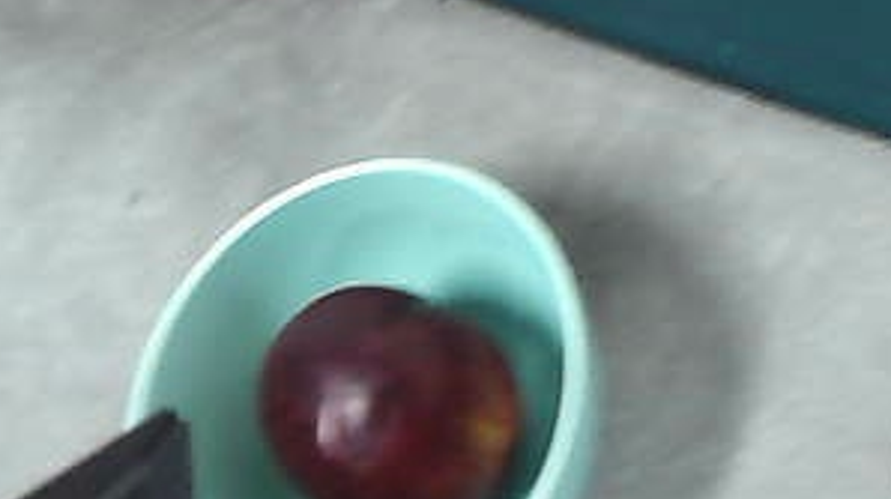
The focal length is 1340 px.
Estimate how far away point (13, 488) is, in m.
0.409
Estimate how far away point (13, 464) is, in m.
0.413
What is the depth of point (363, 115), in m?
0.426
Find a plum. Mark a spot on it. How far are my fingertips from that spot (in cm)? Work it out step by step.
Where the fingertips would meet: pixel (560, 451), depth ≈ 12.3 cm
Plum: pixel (390, 398), depth ≈ 30.6 cm
Ahead = object depth - fingertip depth = 30.6 - 12.3 = 18.3 cm
Right of the fingertips ≈ -3.7 cm
Down from the fingertips ≈ 3.2 cm
Total distance = sqrt(ahead^2 + right^2 + down^2) = sqrt(18.3^2 + (-3.7)^2 + 3.2^2) = 18.9 cm
